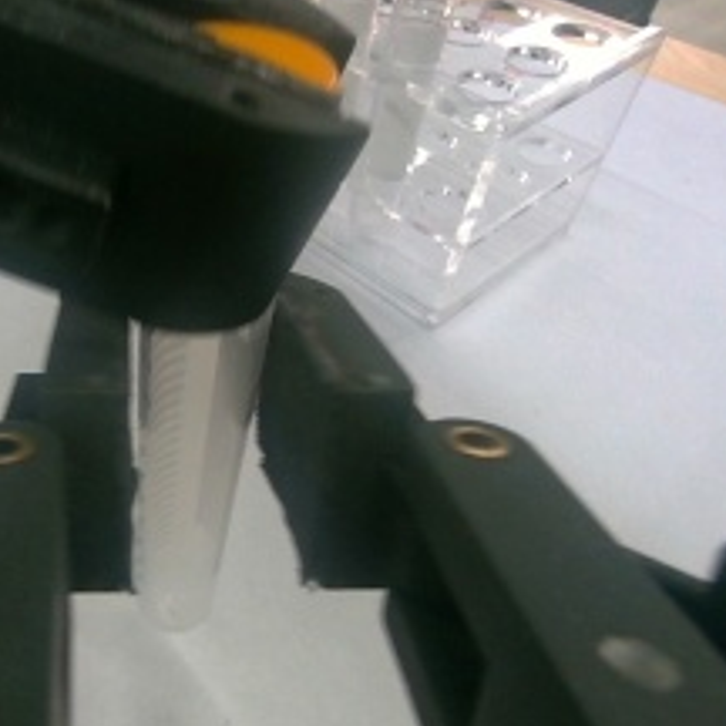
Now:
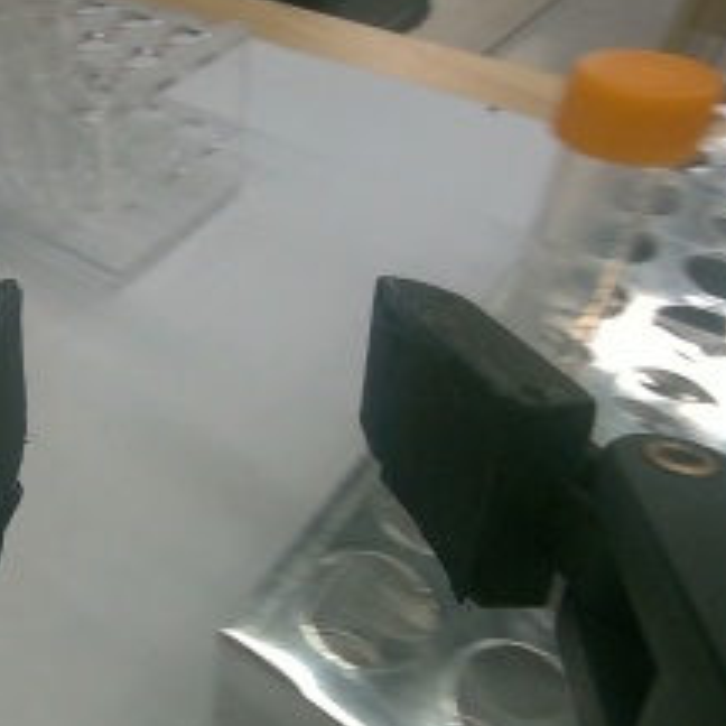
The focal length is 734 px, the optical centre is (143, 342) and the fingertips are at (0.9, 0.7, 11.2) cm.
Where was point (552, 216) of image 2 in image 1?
out of view
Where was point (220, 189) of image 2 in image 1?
[551, 227]
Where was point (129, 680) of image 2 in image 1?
out of view
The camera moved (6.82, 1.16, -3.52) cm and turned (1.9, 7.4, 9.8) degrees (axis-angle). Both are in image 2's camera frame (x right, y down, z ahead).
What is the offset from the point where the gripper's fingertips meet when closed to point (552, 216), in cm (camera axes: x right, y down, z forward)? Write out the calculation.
Match in image 1: out of view, so can't triangulate
Estimated depth ≈ 12.6 cm
Right of the camera = (x - centre x) · depth / focal length = (552 - 143) · 12.6 / 734 = 7.0 cm
Down from the camera = (y - centre y) · depth / focal length = (216 - 342) · 12.6 / 734 = -2.2 cm
From the fingertips = (right, down, depth) - fingertips = (7.0, -2.2, 12.6) - (0.9, 0.7, 11.2) = (6.1, -2.9, 1.4) cm
Between the fingers? no
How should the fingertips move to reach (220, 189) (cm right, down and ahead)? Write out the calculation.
Match in image 1: (551, 227)
Lens distortion: small
Without the rotation = (551, 227) rotated by (-1.9, -7.4, -9.8) degrees = (412, 202)
Disparity in x = 412 - 220 = 192 px
Pixels from centre = 412 - 143 = 269 px
Depth = (focal length · move right - pixels from centre · move ahead) / disparity = (734 · 6.82 - 269 · (-3.52)) / 192 = (5005.88 - (-946.88)) / 192 = 5952.76 / 192 = 31.0 cm
Right of the camera = (x - centre x) · depth / focal length = (220 - 143) · 31.0 / 734 = 3.3 cm
Down from the camera = (y - centre y) · depth / focal length = (189 - 342) · 31.0 / 734 = -6.5 cm
From the fingertips = (right, down, depth) - fingertips = (3.3, -6.5, 31.0) - (0.9, 0.7, 11.2) = (2.4, -7.2, 19.8) cm
Between the fingers? no
